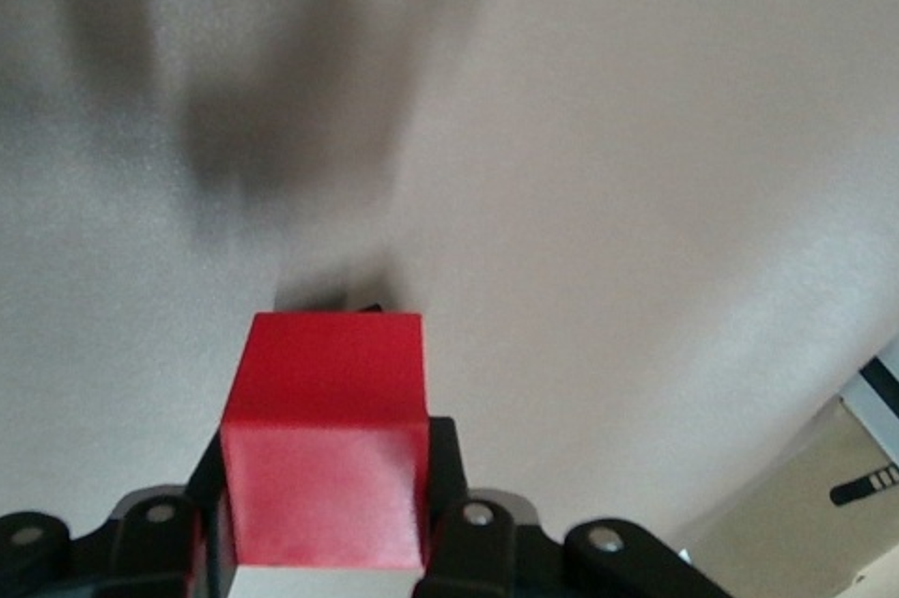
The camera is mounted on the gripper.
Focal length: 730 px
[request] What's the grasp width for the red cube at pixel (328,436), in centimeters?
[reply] approx. 3.5 centimeters
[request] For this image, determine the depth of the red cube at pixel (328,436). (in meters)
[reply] approx. 0.123 meters
